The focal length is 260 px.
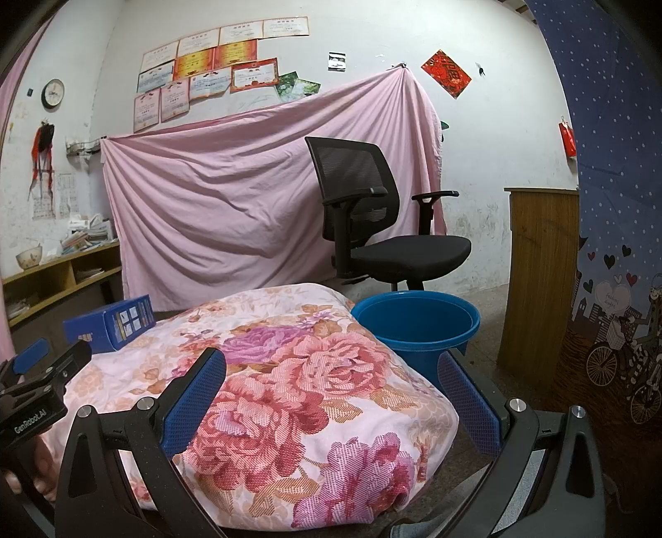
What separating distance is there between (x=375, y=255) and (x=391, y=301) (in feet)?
0.763

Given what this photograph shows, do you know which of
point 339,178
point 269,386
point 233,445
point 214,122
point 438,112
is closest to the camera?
point 233,445

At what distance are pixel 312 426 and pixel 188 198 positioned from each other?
1.316m

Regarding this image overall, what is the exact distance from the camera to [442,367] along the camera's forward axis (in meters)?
0.104

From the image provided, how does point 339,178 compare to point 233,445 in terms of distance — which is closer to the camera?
point 233,445

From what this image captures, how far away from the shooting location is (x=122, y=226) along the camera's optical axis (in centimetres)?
104.9

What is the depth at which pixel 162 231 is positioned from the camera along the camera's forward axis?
1.126 meters

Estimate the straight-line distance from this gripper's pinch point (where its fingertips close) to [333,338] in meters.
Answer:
0.212

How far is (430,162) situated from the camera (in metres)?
1.221

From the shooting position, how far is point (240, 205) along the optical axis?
1.212m

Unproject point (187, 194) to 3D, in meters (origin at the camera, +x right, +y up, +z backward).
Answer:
(-0.739, 0.428, -1.138)

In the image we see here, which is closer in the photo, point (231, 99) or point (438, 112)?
point (231, 99)

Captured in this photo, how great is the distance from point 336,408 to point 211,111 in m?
1.525

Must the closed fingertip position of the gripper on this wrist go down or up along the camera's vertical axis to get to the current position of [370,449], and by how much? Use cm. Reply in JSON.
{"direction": "down", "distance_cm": 8.8}

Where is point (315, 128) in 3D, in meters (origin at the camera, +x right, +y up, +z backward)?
(-0.070, 0.791, -1.201)

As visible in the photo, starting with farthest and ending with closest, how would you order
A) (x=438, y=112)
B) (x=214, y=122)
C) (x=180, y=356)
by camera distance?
(x=438, y=112), (x=214, y=122), (x=180, y=356)

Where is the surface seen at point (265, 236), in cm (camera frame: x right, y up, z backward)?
(-32.1, 20.1, -125.7)

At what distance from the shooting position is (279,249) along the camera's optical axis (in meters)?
1.290

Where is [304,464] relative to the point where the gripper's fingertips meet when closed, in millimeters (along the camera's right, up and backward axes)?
(-18, -97, -14)

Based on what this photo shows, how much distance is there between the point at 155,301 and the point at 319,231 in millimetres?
1003

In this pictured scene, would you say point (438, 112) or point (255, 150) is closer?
point (255, 150)

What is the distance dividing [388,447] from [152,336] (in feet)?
1.467

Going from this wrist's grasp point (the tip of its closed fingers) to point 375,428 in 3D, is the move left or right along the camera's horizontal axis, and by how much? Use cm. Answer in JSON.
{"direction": "right", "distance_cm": 3.5}

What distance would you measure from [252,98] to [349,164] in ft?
2.379

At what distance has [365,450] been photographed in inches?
5.87

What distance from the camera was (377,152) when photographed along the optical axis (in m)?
1.144

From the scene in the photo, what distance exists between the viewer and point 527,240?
0.659 metres
